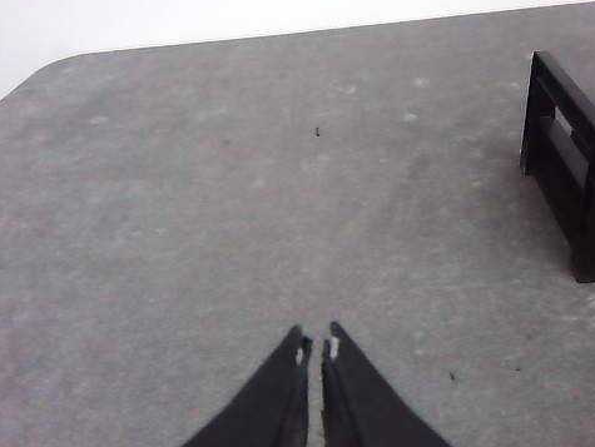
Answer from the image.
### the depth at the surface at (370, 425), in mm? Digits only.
84

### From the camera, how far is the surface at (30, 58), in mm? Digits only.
731

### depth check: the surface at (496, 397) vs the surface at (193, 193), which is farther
surface at (193, 193)

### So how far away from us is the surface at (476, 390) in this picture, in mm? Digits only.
242

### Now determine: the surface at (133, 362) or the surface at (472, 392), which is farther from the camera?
surface at (133, 362)

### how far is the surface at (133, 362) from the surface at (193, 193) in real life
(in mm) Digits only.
154

